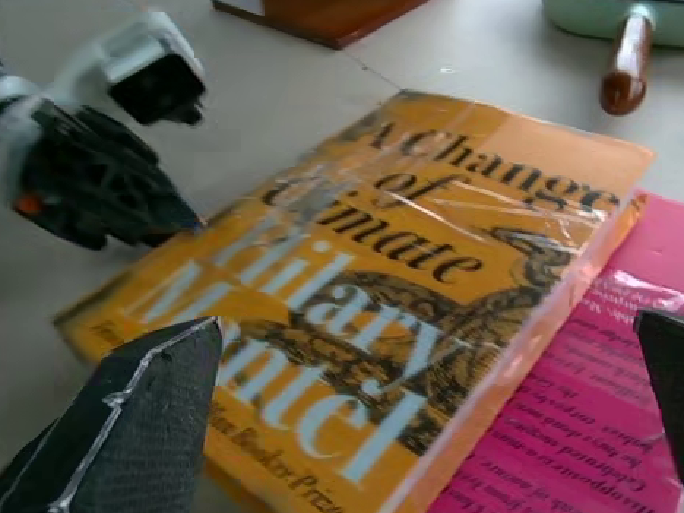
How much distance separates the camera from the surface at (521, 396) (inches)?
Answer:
It's roughly 7.6 inches from the lens.
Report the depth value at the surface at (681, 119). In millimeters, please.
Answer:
396 millimeters from the camera.
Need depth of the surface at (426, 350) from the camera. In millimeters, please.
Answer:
It's about 191 millimeters away.
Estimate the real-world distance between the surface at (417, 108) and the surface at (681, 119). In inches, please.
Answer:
Just about 8.6 inches.
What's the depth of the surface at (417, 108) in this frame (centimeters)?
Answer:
Approximately 31.2 centimeters.
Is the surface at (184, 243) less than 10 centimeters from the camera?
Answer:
nope
